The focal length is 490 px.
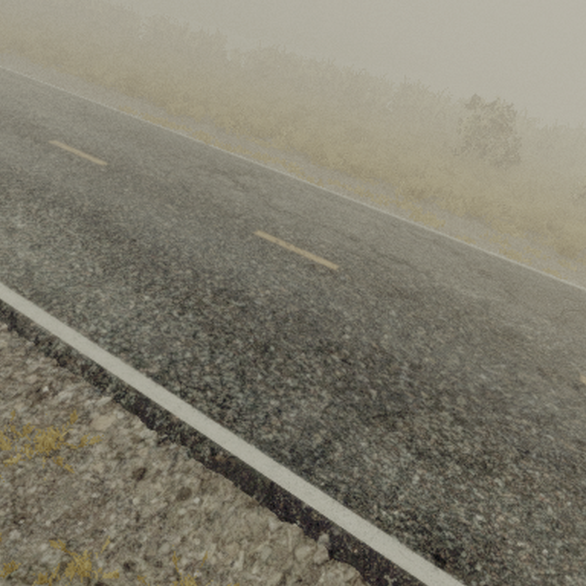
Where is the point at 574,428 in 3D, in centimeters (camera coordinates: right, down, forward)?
(303, 144, 537)

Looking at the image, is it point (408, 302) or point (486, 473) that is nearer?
point (486, 473)

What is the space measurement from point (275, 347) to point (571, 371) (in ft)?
12.6

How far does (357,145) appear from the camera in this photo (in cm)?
1550

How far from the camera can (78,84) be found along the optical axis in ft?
51.1

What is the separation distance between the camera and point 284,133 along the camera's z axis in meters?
13.9

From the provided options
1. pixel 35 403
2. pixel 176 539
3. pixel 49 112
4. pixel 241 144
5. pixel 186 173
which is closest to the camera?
pixel 176 539

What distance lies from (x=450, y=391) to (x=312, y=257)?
3025 millimetres

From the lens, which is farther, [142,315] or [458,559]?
[142,315]

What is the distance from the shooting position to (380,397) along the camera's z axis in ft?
17.0

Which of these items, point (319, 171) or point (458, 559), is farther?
point (319, 171)

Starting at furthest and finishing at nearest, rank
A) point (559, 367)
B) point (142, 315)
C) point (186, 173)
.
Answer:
1. point (186, 173)
2. point (559, 367)
3. point (142, 315)

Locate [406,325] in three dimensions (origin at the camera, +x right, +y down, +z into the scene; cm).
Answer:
(148, 41, 643)

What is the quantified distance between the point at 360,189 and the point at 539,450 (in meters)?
7.93

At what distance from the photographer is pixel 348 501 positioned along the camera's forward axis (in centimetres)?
410

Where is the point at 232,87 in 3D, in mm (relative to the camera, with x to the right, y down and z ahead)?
(-2399, -8201, 19007)

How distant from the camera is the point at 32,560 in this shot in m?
3.36

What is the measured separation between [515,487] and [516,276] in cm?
515

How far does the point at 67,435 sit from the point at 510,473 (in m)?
4.00

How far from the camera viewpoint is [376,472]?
4.38 metres

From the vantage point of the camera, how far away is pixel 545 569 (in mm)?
3927
